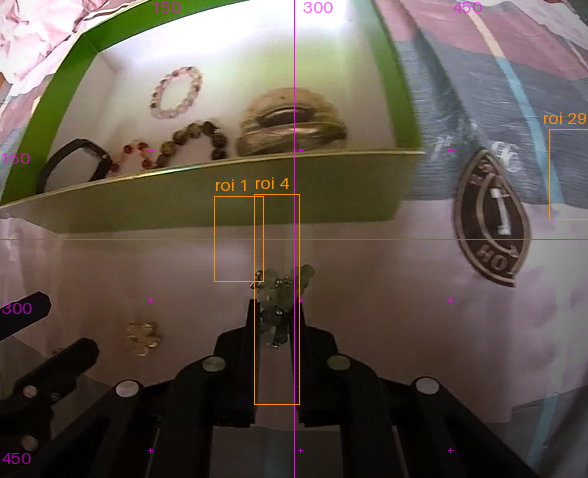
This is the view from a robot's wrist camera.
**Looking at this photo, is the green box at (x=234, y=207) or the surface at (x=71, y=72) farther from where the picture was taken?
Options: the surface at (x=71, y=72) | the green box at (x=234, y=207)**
the surface at (x=71, y=72)

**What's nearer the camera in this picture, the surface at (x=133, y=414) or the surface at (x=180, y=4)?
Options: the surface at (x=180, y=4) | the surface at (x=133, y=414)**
the surface at (x=133, y=414)

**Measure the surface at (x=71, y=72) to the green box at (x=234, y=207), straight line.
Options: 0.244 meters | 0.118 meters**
0.244 meters

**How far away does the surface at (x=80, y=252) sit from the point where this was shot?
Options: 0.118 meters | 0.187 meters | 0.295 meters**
0.187 meters

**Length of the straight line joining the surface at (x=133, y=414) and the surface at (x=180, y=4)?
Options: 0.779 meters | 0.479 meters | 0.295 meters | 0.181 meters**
0.295 meters

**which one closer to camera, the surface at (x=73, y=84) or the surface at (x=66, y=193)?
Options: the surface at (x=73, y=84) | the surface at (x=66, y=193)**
the surface at (x=66, y=193)

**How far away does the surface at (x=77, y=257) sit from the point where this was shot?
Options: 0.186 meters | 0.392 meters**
0.186 meters

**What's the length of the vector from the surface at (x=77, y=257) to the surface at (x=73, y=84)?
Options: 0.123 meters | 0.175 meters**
0.175 meters

